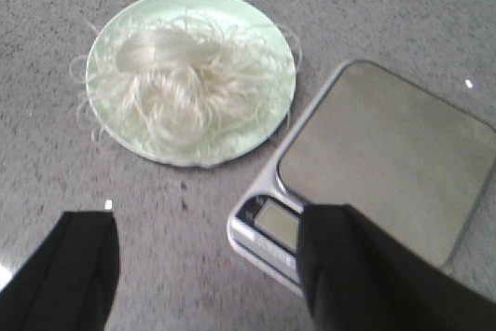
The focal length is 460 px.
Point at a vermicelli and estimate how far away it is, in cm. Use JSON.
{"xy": [183, 82], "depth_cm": 33.7}
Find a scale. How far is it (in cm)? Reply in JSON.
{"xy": [378, 166], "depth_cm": 35.0}
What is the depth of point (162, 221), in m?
0.36
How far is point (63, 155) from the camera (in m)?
0.39
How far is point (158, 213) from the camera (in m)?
0.37
